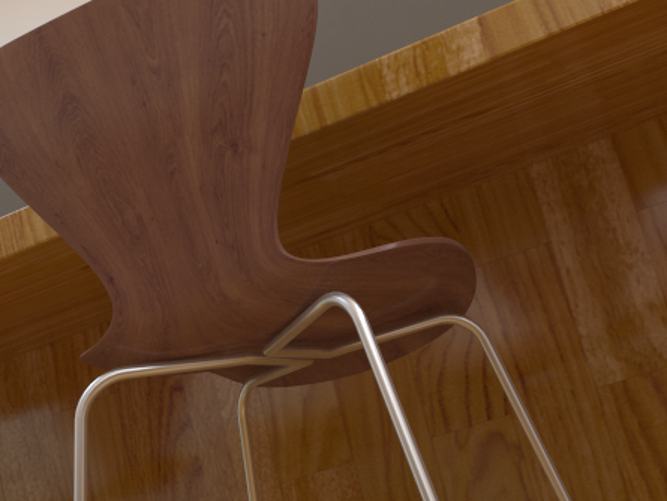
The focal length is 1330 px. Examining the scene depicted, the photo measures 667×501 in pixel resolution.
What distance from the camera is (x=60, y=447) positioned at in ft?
6.69

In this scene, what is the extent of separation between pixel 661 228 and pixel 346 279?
619 millimetres

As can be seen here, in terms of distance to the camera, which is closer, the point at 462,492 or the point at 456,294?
the point at 456,294

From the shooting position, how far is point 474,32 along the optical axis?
1304mm

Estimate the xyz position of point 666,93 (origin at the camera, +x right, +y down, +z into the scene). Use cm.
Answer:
(40, -19, 157)

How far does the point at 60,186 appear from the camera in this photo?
1264 mm

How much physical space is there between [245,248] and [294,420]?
716 millimetres

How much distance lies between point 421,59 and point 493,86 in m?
0.09

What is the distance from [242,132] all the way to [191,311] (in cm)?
17

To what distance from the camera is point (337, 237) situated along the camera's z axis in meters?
1.86

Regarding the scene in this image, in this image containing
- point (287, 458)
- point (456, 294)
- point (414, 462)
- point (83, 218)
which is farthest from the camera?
point (287, 458)

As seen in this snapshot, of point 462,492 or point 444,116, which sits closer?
point 444,116

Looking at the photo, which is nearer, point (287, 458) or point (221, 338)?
point (221, 338)

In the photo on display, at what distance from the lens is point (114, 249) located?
1.24m

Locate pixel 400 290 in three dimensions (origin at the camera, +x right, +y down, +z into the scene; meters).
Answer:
(0.06, 0.04, 1.25)

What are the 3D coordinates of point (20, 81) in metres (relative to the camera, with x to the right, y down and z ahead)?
(-0.30, -0.16, 1.28)

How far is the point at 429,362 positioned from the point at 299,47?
716mm

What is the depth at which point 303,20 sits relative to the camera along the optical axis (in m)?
1.16

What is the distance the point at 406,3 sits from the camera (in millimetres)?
1893

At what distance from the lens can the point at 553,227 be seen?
172 cm

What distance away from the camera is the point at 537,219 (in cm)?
173

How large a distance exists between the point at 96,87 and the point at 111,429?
88 cm

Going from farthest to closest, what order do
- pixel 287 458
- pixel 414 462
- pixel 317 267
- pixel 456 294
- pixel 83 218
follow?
pixel 287 458 → pixel 456 294 → pixel 83 218 → pixel 317 267 → pixel 414 462
